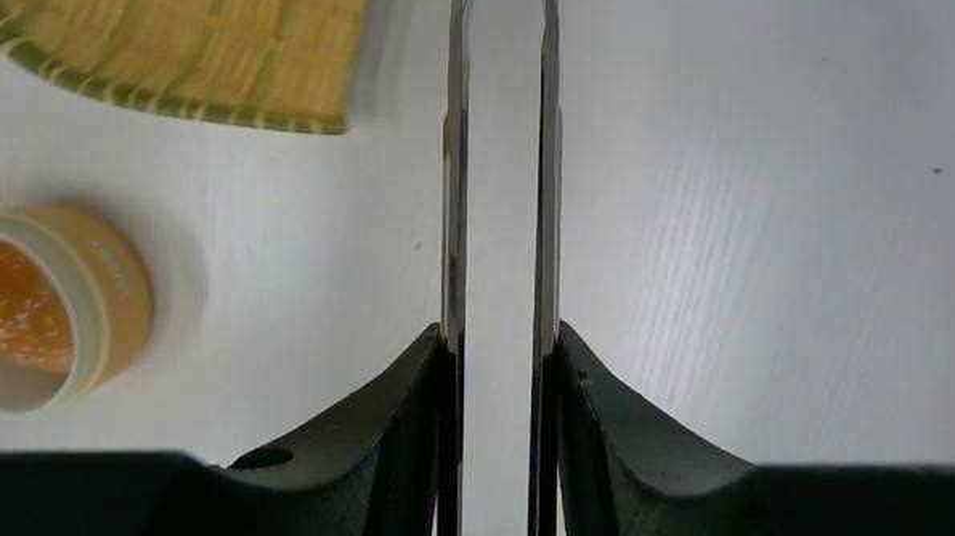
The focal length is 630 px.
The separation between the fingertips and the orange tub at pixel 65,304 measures 29 centimetres.
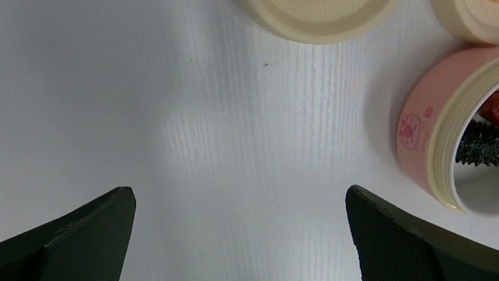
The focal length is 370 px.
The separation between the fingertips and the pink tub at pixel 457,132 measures 15 centimetres.
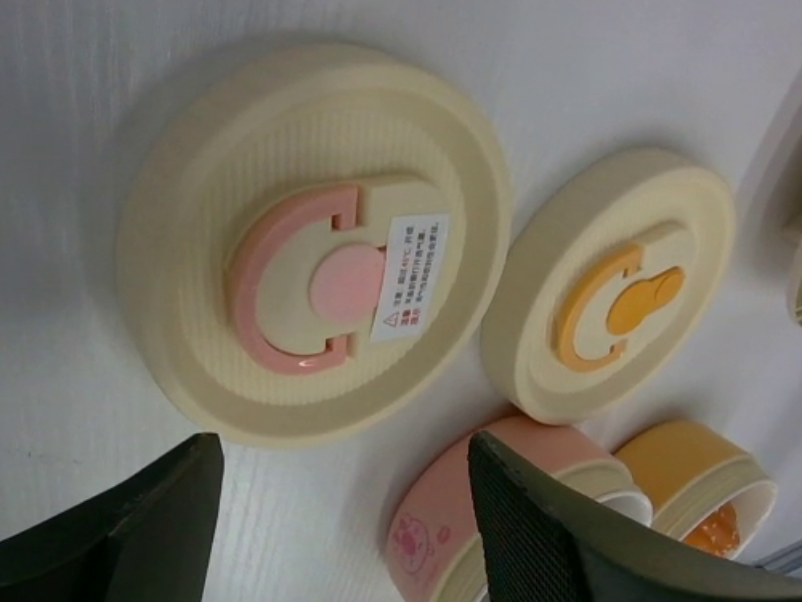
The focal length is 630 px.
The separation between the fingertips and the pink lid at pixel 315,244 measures 5 centimetres.
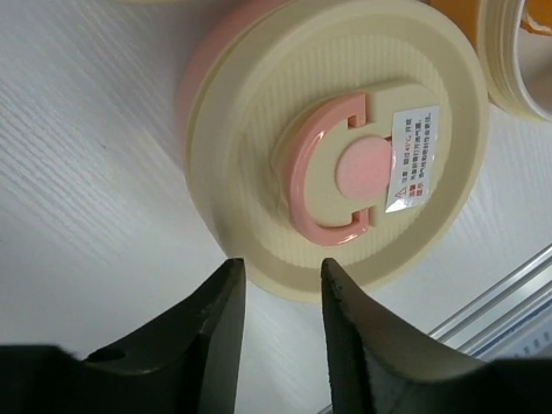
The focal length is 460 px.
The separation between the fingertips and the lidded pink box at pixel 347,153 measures 4 centimetres.
